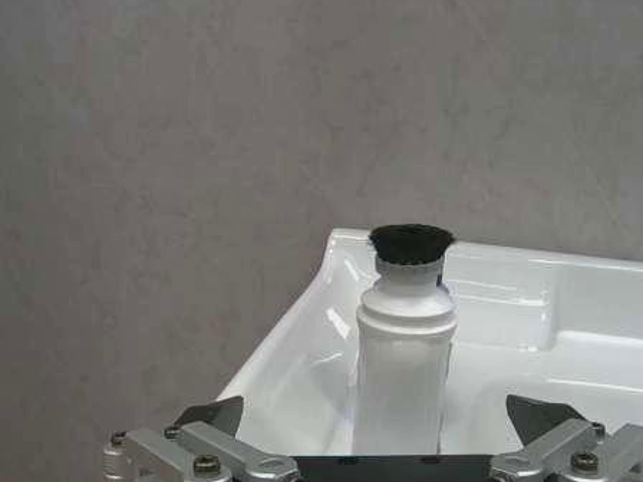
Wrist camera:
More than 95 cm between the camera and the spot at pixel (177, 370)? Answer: No
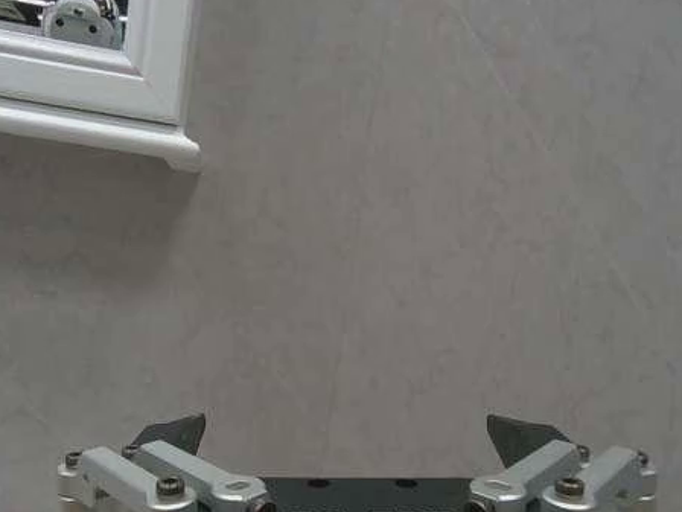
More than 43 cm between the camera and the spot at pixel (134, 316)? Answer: Yes
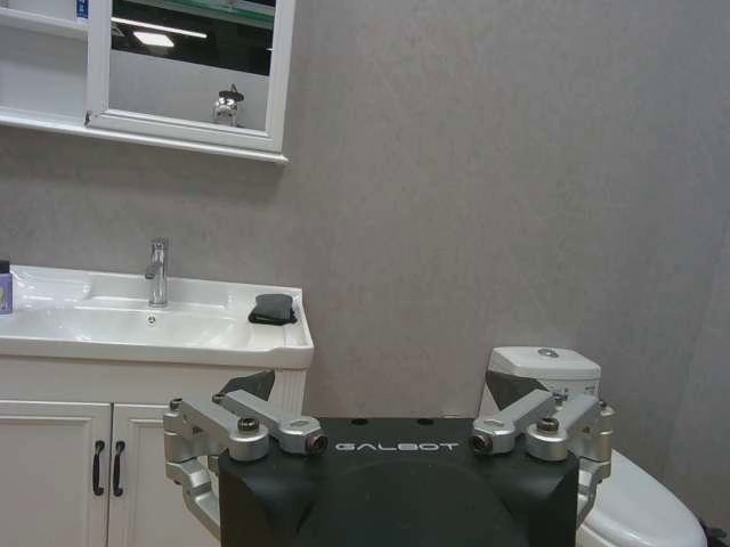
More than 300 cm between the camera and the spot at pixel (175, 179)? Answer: No
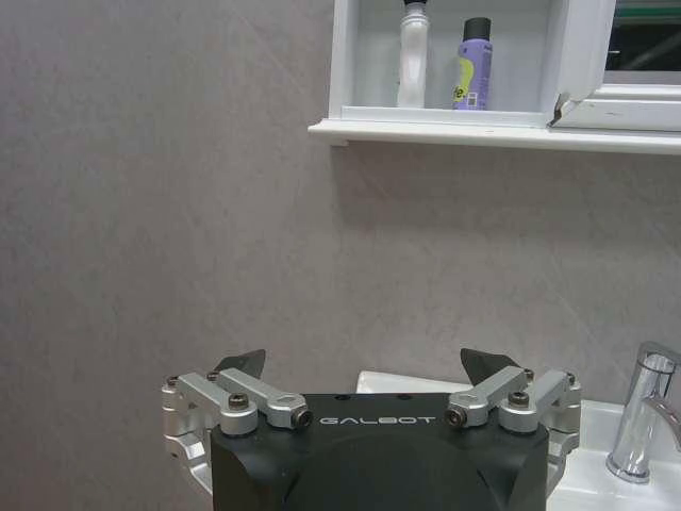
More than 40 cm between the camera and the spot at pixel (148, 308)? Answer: Yes
